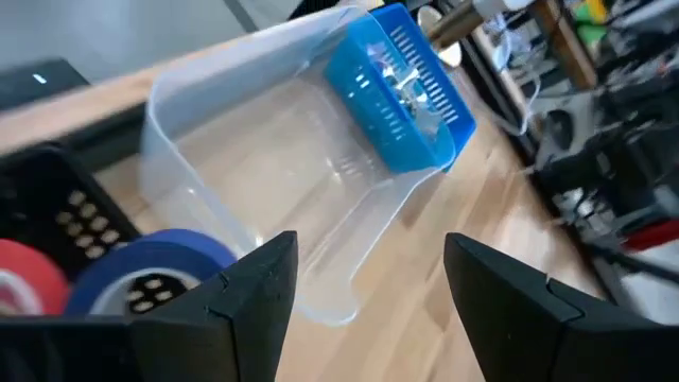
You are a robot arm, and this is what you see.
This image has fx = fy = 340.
Input: How far is the spot at pixel (263, 349) to the spot at pixel (233, 290) (inches)? Return JSON.
Output: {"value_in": 0.7}
Input: Is the spot at pixel (263, 349) less than 1.7in away from where the picture was taken? Return JSON.
Output: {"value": false}
Input: distance the spot at pixel (468, 121) and the spot at pixel (539, 198)
Give it in inches. Return JSON.
Output: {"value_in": 11.9}
